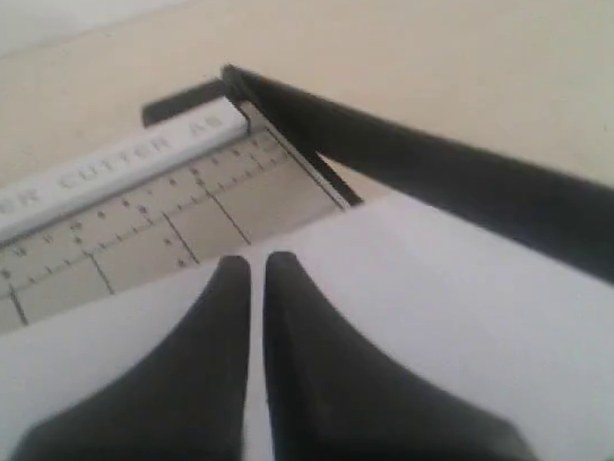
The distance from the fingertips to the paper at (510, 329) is 5 in.
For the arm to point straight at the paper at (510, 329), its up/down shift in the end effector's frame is 2 in down.
